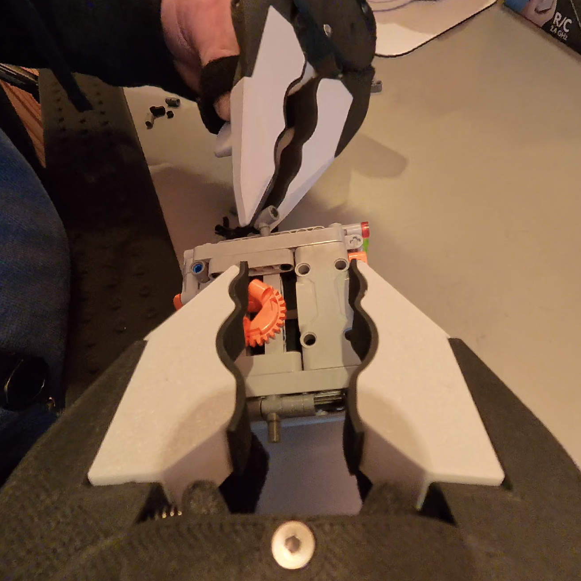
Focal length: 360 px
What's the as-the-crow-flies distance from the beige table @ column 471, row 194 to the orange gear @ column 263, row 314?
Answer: 0.224 m
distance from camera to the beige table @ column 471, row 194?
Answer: I'd say 0.284 m.
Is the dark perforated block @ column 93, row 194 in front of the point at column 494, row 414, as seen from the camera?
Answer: No.
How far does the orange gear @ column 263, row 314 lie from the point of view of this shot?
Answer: About 0.148 m from the camera.
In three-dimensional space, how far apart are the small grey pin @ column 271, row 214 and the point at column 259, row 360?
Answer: ~0.072 m
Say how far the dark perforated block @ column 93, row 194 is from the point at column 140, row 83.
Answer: Roughly 0.115 m in a straight line.
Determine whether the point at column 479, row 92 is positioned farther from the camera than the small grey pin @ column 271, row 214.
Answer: Yes.
